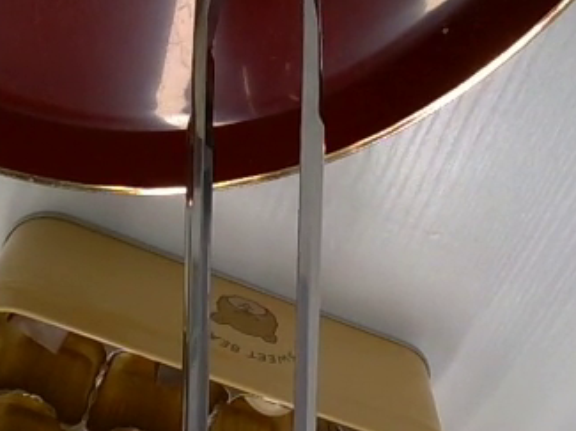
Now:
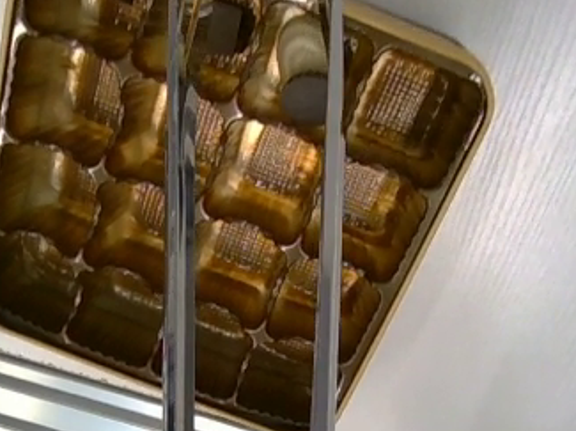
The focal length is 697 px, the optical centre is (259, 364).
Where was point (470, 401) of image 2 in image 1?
out of view
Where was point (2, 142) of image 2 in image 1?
out of view
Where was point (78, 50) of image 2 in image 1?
[26, 403]
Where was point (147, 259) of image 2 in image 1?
out of view
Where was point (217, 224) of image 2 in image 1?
out of view
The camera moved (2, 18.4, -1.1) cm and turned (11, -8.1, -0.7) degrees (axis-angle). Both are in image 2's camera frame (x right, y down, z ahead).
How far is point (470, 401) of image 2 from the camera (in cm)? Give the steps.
Match in image 1: out of view, so can't triangulate
Depth by eye ≈ 37.2 cm
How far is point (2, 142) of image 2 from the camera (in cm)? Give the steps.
Match in image 1: out of view, so can't triangulate
Depth by eye ≈ 28.2 cm
